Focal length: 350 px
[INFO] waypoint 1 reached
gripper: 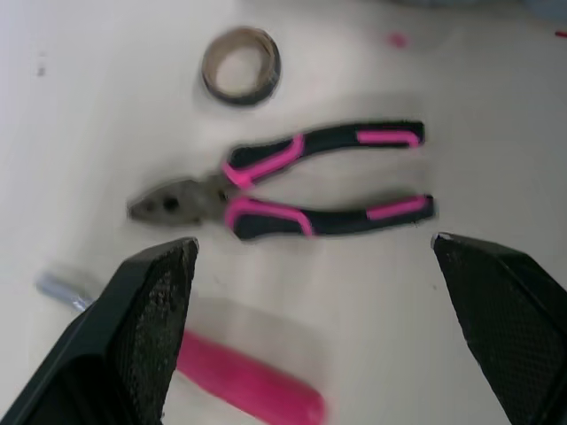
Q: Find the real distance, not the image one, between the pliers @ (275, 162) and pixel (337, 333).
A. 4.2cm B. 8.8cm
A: B.
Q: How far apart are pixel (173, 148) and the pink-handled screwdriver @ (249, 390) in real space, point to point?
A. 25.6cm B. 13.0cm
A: B.
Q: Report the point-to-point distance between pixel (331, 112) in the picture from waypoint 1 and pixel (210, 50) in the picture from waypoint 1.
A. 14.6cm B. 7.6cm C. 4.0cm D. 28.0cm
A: B.
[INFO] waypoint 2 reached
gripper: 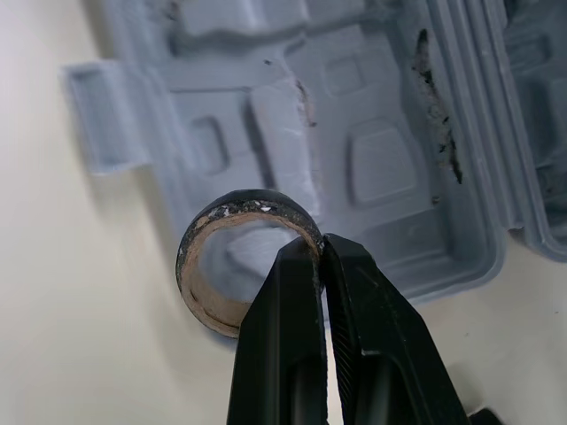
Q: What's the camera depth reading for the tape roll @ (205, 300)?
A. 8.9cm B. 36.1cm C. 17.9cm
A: A.
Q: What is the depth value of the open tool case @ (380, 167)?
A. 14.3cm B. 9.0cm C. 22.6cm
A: A.
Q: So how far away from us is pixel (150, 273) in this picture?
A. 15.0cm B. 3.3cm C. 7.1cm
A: A.
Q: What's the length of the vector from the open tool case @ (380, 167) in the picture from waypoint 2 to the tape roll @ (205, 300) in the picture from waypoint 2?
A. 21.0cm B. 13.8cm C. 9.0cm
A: C.
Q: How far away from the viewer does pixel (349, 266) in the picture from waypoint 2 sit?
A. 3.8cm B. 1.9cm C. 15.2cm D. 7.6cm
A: D.
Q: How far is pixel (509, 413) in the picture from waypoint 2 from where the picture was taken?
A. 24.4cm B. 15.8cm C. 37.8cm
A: B.
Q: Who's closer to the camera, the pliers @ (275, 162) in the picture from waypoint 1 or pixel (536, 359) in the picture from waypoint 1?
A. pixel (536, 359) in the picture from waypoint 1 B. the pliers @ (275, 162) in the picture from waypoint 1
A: A.
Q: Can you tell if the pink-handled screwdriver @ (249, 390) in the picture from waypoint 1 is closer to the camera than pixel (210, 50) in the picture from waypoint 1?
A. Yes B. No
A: A.
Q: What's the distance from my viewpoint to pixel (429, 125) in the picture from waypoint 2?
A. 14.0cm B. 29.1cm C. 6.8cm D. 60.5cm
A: A.
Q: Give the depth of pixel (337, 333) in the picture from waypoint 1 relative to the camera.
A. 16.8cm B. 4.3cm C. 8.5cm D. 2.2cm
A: A.
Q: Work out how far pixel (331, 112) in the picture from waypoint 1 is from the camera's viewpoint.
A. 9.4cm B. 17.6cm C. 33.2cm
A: B.
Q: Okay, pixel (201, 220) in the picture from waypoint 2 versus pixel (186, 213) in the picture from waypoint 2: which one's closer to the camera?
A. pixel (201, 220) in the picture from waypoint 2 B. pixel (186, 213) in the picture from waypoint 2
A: A.
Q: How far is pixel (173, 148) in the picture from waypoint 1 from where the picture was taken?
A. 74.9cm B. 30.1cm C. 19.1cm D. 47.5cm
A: C.
